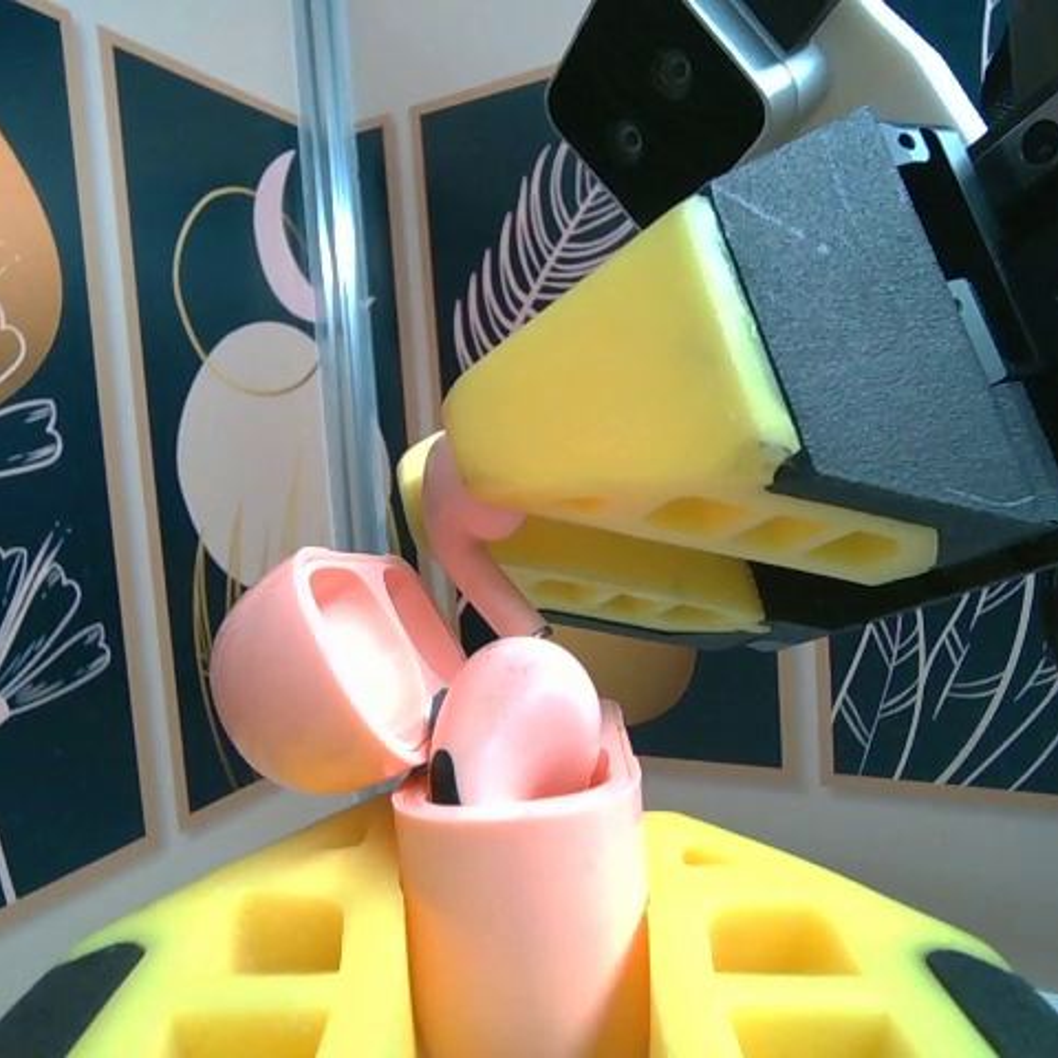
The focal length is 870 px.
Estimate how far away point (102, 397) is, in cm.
64.9
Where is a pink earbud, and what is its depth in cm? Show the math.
Location: (514, 728)
Endpoints: (433, 720), (600, 720)
Size in pixels = 600 - 433 = 167 px
Real size ≈ 1.4 cm
Depth = focal length · real size / size in pixels = 870 · 1.4 / 167 = 7.3 cm
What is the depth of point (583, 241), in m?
0.765
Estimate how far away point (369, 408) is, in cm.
87.7
